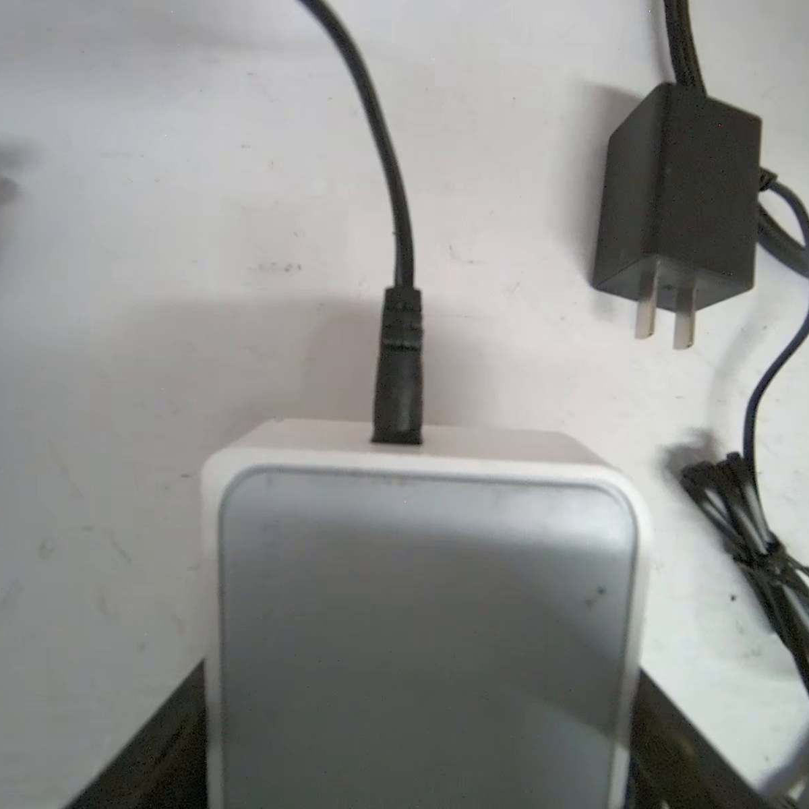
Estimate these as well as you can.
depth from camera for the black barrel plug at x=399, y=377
2.9 inches
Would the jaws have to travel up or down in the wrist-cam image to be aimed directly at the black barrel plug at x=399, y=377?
up
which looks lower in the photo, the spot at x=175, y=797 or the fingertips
the spot at x=175, y=797
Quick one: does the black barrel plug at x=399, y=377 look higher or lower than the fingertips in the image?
higher
